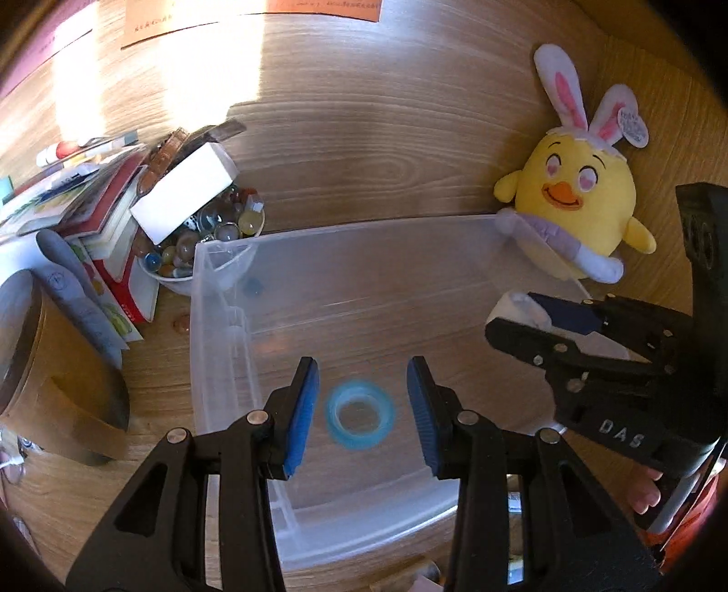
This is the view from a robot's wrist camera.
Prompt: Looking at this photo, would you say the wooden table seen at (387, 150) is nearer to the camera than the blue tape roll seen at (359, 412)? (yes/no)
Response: no

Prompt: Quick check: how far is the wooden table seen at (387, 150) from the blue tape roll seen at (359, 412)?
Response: about 23.1 cm

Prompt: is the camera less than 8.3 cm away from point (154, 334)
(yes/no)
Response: no

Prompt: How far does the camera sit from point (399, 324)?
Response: about 21.6 cm

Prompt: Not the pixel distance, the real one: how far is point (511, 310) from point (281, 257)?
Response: about 14.0 cm

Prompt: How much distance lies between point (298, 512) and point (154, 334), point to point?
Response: about 17.1 cm

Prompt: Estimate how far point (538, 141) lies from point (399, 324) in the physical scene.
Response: about 30.7 cm

